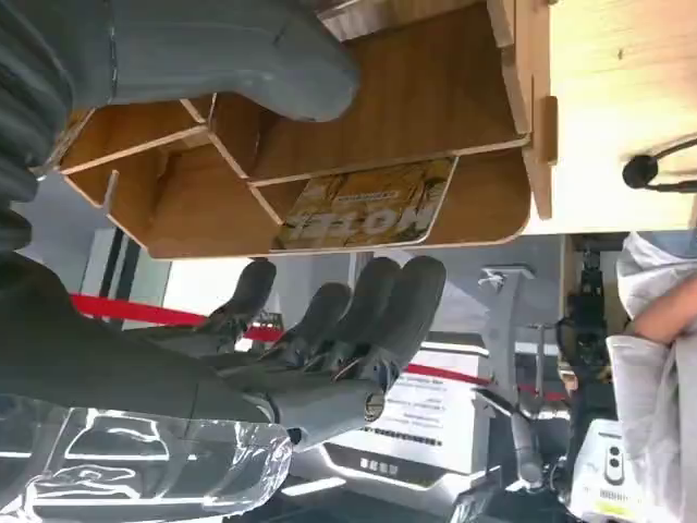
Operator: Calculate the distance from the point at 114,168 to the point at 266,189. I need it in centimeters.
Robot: 10.1 cm
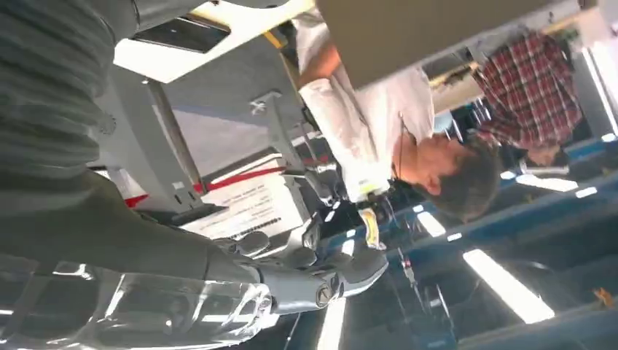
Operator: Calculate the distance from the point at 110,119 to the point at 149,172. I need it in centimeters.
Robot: 27.5 cm
